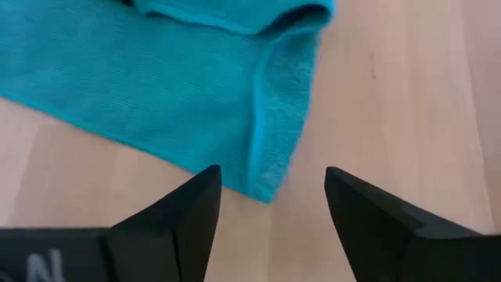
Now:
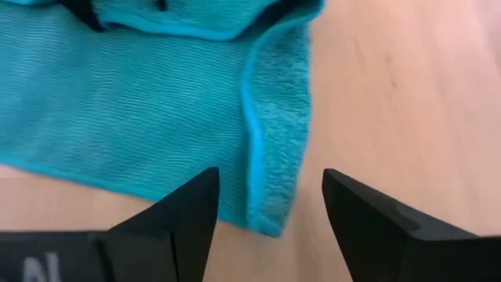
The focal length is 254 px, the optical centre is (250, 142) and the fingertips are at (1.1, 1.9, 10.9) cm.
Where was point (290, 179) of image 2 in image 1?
[283, 160]
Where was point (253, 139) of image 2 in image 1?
[256, 125]
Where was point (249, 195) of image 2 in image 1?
[249, 169]
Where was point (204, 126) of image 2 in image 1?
[219, 107]
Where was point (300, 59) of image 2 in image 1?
[307, 60]
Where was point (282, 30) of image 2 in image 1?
[296, 34]
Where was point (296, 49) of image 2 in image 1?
[305, 51]
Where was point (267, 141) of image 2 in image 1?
[268, 128]
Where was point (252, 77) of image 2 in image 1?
[264, 72]
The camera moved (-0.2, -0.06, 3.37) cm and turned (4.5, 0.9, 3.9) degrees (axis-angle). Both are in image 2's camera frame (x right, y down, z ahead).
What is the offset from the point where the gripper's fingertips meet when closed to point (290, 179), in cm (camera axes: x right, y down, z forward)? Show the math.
Match in image 1: (283, 160)
Lens distortion: small
With the camera's turn undone = (283, 160) rotated by (-4.5, -0.9, -3.9) degrees = (281, 178)
Shift in x = 281 - 290 = -9 px, too small to triangulate
Depth by eye ≈ 11.9 cm
Right of the camera = (x - centre x) × depth / focal length = (290 - 250) × 11.9 / 254 = 1.9 cm
Down from the camera = (y - centre y) × depth / focal length = (179 - 142) × 11.9 / 254 = 1.7 cm
Offset = (right, down, depth) - fingertips = (1.9, 1.7, 11.9) - (1.1, 1.9, 10.9) = (0.8, -0.2, 1.0) cm
Between the fingers? maybe
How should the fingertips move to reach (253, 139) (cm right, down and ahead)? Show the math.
Match in image 1: (256, 125)
Lens distortion: small
With the camera's turn undone = (256, 125) rotated by (-4.5, -0.9, -3.9) degrees = (252, 145)
Shift in y = 145 - 139 = 6 px, too small to triangulate
Depth by eye ≈ 12.1 cm
Right of the camera = (x - centre x) × depth / focal length = (253 - 250) × 12.1 / 254 = 0.1 cm
Down from the camera = (y - centre y) × depth / focal length = (139 - 142) × 12.1 / 254 = -0.1 cm
Offset = (right, down, depth) - fingertips = (0.1, -0.1, 12.1) - (1.1, 1.9, 10.9) = (-1.0, -2.0, 1.2) cm
Between the fingers? no
